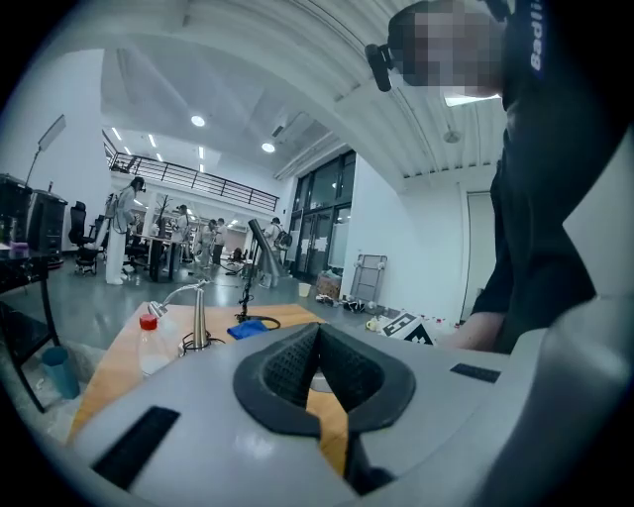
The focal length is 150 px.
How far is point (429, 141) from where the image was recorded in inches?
58.07

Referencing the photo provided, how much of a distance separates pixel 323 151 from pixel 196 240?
4.646m

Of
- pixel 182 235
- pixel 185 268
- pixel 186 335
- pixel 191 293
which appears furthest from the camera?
pixel 185 268

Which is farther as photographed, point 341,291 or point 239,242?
point 239,242

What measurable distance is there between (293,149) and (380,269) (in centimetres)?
473.8

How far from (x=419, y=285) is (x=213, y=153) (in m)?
7.029

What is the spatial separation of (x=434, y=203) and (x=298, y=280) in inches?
166.95

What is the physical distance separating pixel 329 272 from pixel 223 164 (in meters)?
5.303

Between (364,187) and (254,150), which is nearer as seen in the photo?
(364,187)

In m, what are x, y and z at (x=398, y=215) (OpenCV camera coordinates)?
(1.526, -0.690, 2.557)

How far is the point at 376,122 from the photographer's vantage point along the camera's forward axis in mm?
1427

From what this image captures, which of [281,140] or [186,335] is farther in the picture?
[281,140]

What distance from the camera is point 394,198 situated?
264.9 cm

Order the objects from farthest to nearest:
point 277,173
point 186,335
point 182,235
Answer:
point 277,173 > point 182,235 > point 186,335

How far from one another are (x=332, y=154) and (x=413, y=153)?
3.107 m

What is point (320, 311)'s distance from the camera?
2412 millimetres

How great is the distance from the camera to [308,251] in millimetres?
4757

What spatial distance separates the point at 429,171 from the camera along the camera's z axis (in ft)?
6.664

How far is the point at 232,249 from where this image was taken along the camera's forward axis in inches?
212.01

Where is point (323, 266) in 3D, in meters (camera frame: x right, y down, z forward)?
(0.175, 0.418, 4.178)

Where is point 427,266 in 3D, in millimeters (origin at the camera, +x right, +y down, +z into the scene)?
(1773, 239, 2083)

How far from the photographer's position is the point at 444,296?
1.820 meters

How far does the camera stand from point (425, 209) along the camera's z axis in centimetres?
219.9
